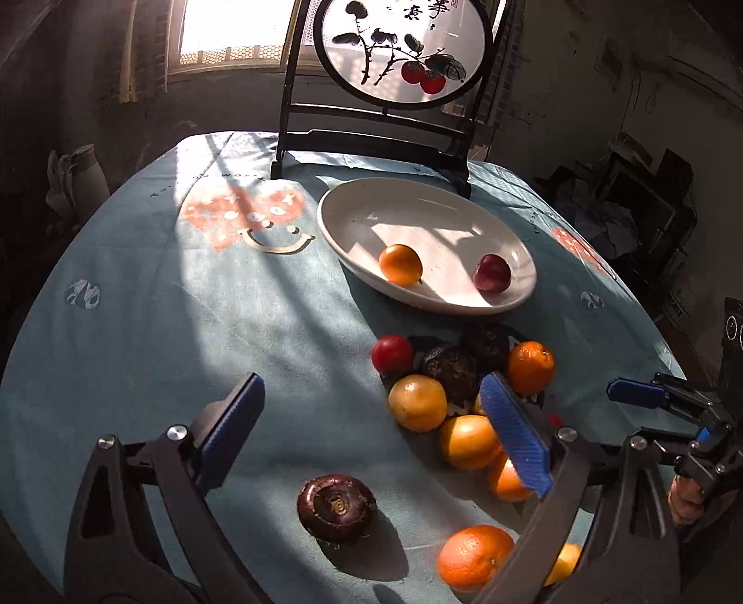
Measured across, the red fruit at (393, 351) comes to 3 centimeters.
The actual distance between the dark brown fruit at (336, 508) and the red fruit at (393, 351) is close to 11 centimeters.
The distance from the small orange at (530, 368) to the white oval plate at (365, 214) is 25 centimeters.
Between the red fruit at (393, 351) and the dark brown fruit at (336, 508), the one more in the foreground is the dark brown fruit.
In camera coordinates, the small orange at (530, 368) has a depth of 19 centimeters.
